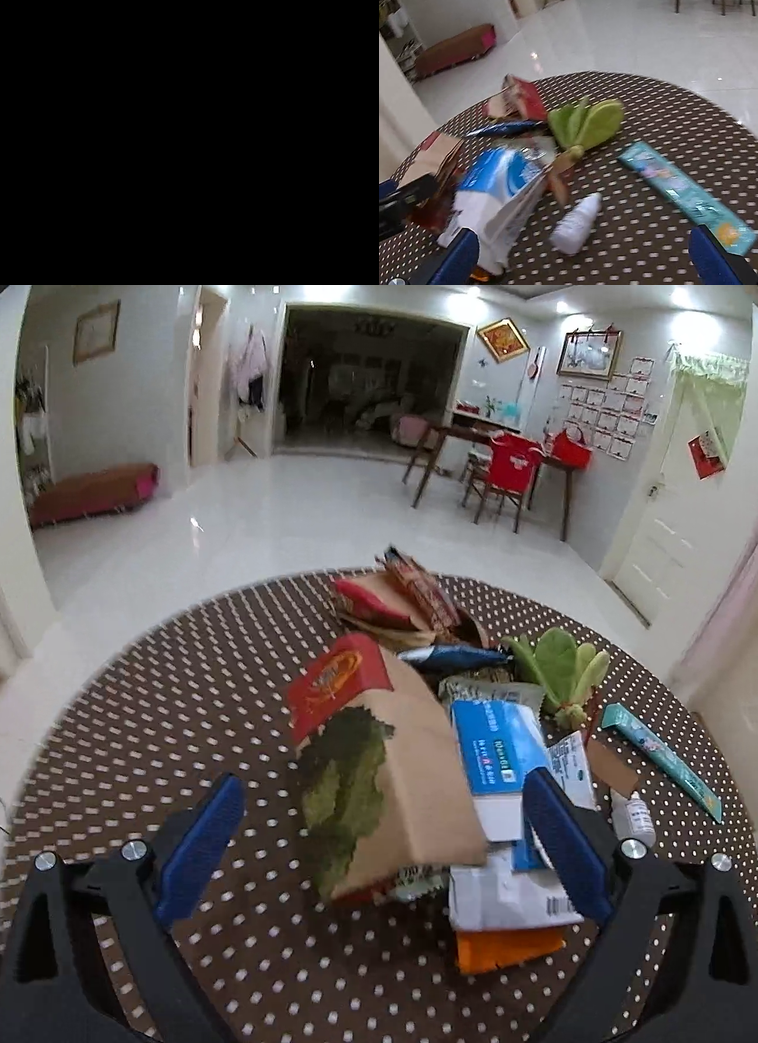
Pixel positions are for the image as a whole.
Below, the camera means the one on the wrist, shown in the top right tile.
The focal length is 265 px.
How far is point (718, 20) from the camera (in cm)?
207.7
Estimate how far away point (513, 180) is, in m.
0.238
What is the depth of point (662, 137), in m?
0.260
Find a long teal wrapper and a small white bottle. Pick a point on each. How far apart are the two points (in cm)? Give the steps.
Long teal wrapper: at (689, 193), depth ≈ 20.5 cm
Small white bottle: at (578, 218), depth ≈ 20.0 cm
Difference across the image ≈ 9.3 cm
Depth difference = 20.5 − 20.0 = 0.5 cm
Straight-line distance = √(difference across the image² + depth difference²) = √(9.3² + 0.5²) = 9.3 cm
